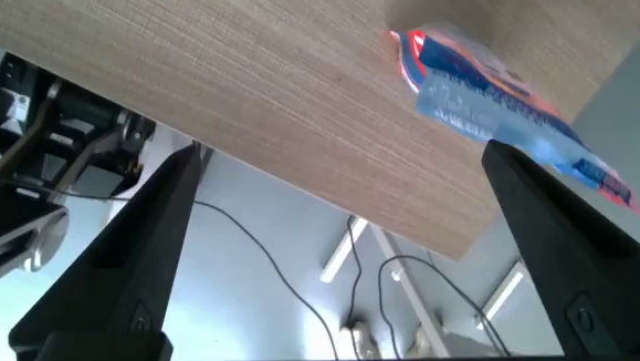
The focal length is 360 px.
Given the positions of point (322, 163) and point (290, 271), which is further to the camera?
point (290, 271)

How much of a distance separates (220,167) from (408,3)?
37.44 inches

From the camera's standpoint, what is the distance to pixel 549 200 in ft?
0.318

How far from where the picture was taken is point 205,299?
4.387 ft

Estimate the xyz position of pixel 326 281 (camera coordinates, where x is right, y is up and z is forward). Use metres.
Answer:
(0.024, -0.389, 1.398)

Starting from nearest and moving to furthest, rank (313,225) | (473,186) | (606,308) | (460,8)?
(606,308)
(460,8)
(473,186)
(313,225)

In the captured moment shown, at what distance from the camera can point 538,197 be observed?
9.7 cm

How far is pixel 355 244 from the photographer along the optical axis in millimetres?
1352

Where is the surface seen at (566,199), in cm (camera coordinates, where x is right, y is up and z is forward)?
(6.5, -0.5, 9.6)

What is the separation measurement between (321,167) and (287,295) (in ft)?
3.692

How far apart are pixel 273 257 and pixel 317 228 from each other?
194mm

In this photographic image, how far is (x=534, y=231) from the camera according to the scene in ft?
0.326

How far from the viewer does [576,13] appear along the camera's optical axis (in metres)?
0.348

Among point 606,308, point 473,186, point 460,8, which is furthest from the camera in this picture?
point 473,186

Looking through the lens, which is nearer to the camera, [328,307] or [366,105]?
[366,105]

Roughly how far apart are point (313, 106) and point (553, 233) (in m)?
0.275

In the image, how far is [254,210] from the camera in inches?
48.94

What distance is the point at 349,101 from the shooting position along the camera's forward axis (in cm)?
34.9

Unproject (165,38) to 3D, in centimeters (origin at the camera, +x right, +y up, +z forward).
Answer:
(-13.0, 11.9, 29.6)

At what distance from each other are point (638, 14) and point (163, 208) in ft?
1.563

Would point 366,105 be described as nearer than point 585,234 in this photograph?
No

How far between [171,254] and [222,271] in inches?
50.75

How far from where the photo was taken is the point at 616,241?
0.271 ft
